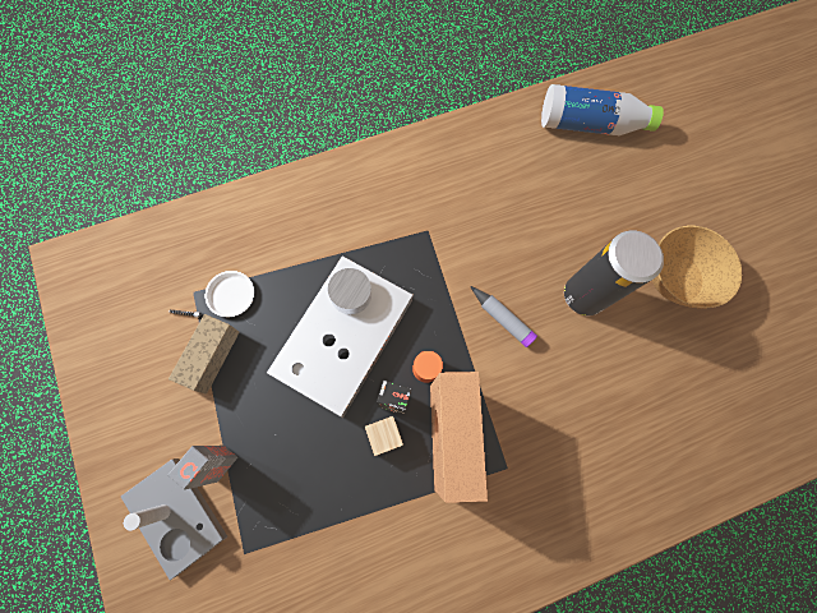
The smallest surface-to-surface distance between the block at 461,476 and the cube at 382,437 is 3.3cm.
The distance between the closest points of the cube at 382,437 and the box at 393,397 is 0.6cm.
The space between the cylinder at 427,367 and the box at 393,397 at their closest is 2.1cm.
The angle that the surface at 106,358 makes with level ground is 0°.
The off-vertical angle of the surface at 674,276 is 90°.
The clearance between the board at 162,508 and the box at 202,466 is 1.5cm.
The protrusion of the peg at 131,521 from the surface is 6.3cm.
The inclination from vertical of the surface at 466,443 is 90°.
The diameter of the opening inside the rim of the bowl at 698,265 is 9.6cm.
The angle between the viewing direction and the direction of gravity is 16°.
